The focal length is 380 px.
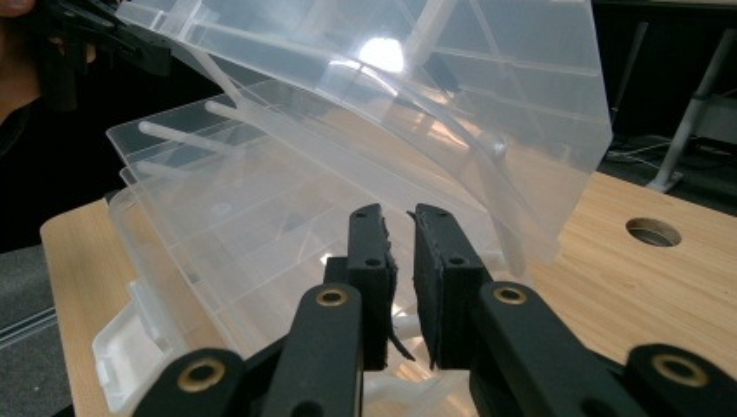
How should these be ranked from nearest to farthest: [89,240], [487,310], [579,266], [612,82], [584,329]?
1. [487,310]
2. [584,329]
3. [579,266]
4. [89,240]
5. [612,82]

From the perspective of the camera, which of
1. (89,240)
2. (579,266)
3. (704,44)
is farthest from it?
(704,44)

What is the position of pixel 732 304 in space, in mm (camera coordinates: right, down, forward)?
(311, 82, 321)

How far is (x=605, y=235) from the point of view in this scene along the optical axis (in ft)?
1.320

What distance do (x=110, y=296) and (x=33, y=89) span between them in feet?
0.667

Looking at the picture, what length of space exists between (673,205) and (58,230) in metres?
0.757

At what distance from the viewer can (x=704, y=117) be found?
1354 millimetres

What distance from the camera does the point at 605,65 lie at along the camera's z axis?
5.938 feet

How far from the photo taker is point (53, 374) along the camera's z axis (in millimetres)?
1028

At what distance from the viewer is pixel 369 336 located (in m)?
0.078

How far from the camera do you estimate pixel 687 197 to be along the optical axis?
1489mm

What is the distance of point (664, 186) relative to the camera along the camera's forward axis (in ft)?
4.933

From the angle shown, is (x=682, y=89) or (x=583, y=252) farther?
(x=682, y=89)

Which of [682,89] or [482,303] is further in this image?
[682,89]

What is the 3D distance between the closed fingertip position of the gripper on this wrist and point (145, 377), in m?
0.198

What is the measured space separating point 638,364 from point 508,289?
0.023 metres

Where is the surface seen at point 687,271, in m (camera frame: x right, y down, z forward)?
(0.302, 0.060, 0.354)

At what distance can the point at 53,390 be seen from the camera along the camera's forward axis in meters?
0.991

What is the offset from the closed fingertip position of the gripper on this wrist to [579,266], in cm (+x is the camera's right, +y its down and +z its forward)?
(19.9, 5.1, 25.6)

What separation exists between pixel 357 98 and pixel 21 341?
59.53 inches

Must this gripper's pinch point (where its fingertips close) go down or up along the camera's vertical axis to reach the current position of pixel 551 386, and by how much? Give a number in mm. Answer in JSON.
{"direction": "down", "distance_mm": 17}

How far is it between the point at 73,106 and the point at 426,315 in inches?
15.99

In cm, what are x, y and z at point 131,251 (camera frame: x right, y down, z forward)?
(-18.1, 3.3, 28.8)

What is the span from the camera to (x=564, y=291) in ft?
1.134

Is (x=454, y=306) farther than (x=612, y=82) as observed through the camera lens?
No

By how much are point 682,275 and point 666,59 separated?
182.5cm

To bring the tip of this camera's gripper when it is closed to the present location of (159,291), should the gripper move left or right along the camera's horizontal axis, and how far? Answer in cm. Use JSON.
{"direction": "left", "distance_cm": 15.2}
